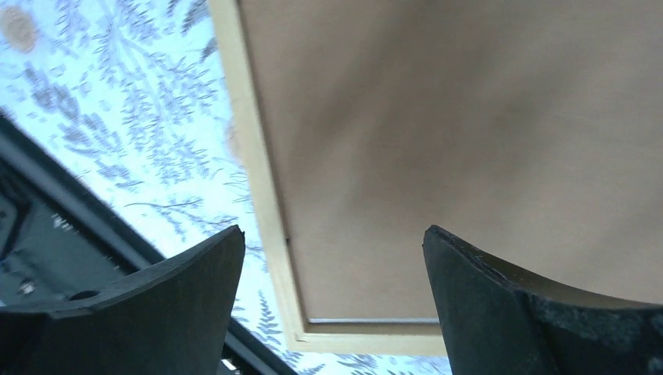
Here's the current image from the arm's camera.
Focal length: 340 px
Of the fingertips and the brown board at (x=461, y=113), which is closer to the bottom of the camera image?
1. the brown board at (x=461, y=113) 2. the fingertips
2
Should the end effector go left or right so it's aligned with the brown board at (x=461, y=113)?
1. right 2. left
1
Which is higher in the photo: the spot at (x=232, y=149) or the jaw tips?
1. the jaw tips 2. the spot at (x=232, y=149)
2
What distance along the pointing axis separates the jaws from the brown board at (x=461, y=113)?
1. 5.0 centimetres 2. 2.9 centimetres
1
